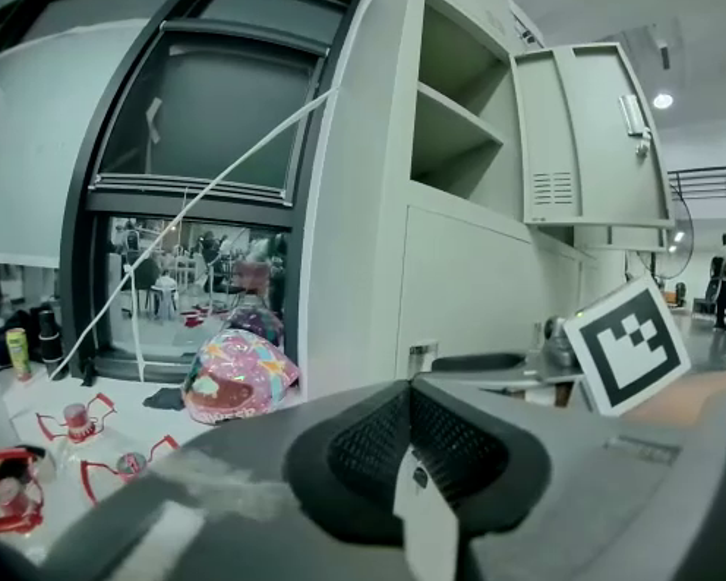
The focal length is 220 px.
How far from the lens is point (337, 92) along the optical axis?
52.8cm

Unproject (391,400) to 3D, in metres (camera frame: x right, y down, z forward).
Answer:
(0.011, 0.049, 0.094)

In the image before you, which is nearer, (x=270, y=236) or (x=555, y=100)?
(x=555, y=100)

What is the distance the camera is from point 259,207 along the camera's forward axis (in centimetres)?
76.8

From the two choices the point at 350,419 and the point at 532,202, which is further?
the point at 532,202

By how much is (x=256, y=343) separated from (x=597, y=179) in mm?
875

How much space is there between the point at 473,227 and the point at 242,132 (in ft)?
3.283

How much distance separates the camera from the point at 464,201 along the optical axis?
23.5 cm

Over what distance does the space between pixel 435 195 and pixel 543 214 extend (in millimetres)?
232

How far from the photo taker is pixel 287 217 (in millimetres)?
809

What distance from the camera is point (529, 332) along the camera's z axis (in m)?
0.328

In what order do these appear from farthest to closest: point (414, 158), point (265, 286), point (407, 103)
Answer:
point (265, 286), point (414, 158), point (407, 103)

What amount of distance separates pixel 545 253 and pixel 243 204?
92.3 cm

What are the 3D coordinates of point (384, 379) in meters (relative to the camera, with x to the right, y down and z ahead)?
(0.020, 0.092, 0.221)

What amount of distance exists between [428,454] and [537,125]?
514mm

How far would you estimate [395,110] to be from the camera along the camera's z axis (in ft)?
0.623

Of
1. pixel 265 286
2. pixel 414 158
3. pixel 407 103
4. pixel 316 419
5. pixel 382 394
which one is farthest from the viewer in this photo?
pixel 265 286

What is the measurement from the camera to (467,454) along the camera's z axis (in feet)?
0.220

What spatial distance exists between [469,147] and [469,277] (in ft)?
1.130

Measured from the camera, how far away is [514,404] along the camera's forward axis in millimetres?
69

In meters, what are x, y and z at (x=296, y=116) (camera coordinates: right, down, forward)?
(-0.204, -0.472, 0.509)

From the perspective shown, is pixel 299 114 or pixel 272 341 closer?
pixel 299 114

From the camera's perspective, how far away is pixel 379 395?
95 millimetres
